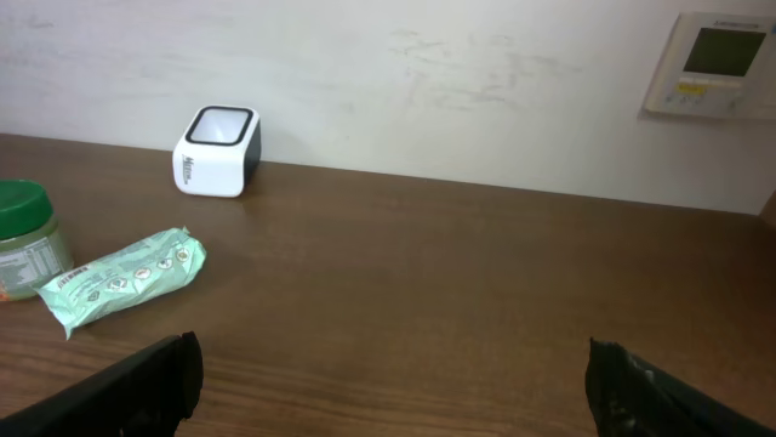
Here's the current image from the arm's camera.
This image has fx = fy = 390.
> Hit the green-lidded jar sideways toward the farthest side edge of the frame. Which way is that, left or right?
right
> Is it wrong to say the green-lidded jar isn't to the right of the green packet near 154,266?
no
